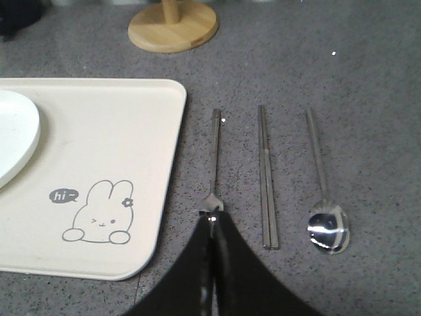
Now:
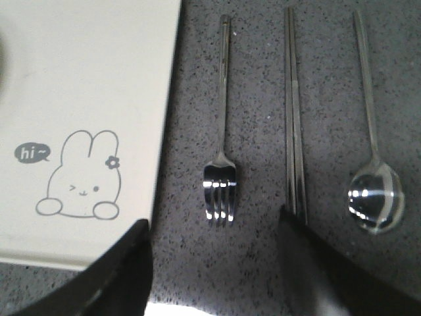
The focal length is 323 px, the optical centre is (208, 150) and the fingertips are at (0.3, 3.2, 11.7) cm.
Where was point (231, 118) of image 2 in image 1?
[220, 173]
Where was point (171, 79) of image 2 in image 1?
[176, 147]
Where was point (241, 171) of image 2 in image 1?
[227, 209]
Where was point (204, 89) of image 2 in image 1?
[200, 154]
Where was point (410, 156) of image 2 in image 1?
[352, 200]
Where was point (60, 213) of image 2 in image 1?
[81, 240]
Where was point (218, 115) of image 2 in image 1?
[210, 171]
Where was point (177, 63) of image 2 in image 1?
[181, 137]
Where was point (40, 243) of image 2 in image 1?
[62, 263]
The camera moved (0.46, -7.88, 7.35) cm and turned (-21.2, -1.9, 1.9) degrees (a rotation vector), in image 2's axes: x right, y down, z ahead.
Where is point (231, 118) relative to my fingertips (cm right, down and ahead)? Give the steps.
Match in image 1: (220, 173)
Lens distortion: small
With the camera's turn undone = (220, 173) rotated by (21.2, 1.9, -1.9) degrees = (230, 50)
Disparity in y = 50 − 118 = -68 px
Pixels from centre = 50 − 150 = -100 px
Depth = (focal length × move down − pixels from centre × move ahead) ÷ disparity = (323 × (-7.88) − (-100) × 7.35) ÷ (-68) = (-2545.24 − (-735)) ÷ (-68) = -1810.24 ÷ (-68) = 26.6 cm
Right of the camera = (x − centre x) × depth ÷ focal length = (231 − 208) × 26.6 ÷ 323 = 1.9 cm
Down from the camera = (y − centre y) × depth ÷ focal length = (118 − 150) × 26.6 ÷ 323 = -2.6 cm
Offset = (right, down, depth) − fingertips = (1.9, -2.6, 26.6) − (0.3, 3.2, 11.7) = (1.6, -5.8, 14.9) cm
Between the fingers? no
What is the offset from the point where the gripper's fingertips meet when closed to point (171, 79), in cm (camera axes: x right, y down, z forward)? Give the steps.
Match in image 1: (176, 147)
Lens distortion: small
With the camera's turn undone = (176, 147) rotated by (21.2, 1.9, -1.9) degrees = (183, 22)
Disparity in y = 22 − 79 = -57 px
Pixels from centre = 22 − 150 = -128 px
Depth = (focal length × move down − pixels from centre × move ahead) ÷ disparity = (323 × (-7.88) − (-128) × 7.35) ÷ (-57) = (-2545.24 − (-940.8)) ÷ (-57) = -1604.44 ÷ (-57) = 28.1 cm
Right of the camera = (x − centre x) × depth ÷ focal length = (171 − 208) × 28.1 ÷ 323 = -3.2 cm
Down from the camera = (y − centre y) × depth ÷ focal length = (79 − 150) × 28.1 ÷ 323 = -6.2 cm
Offset = (right, down, depth) − fingertips = (-3.2, -6.2, 28.1) − (0.3, 3.2, 11.7) = (-3.5, -9.4, 16.4) cm
Between the fingers? no
